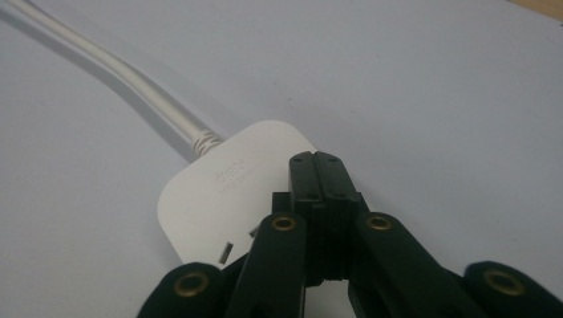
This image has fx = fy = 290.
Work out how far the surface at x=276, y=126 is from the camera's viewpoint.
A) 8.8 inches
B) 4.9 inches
B

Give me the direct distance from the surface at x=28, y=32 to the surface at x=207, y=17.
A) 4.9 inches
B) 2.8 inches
A

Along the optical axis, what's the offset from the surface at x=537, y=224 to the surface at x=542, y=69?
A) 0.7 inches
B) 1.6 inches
B

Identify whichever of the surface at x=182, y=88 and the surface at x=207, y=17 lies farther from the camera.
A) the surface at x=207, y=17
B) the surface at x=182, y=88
A

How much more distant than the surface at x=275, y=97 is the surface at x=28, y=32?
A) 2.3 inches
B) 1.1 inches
B

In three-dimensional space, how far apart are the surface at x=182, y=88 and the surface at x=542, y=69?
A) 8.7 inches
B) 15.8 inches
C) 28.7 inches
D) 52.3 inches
A

